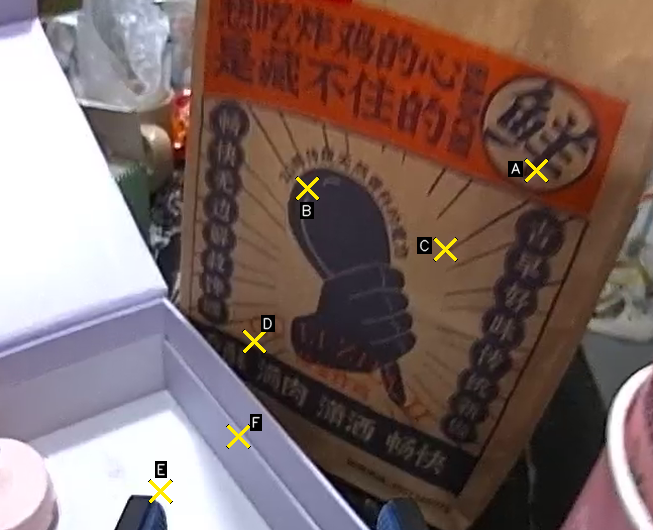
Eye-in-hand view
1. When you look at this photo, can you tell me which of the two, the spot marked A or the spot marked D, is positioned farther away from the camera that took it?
the spot marked D
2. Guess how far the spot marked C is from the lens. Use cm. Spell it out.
twenty centimetres
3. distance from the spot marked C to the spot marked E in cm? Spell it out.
sixteen centimetres
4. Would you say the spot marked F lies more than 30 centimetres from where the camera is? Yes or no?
no
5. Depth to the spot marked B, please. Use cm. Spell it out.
twenty-two centimetres
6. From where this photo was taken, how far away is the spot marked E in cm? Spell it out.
twenty-five centimetres
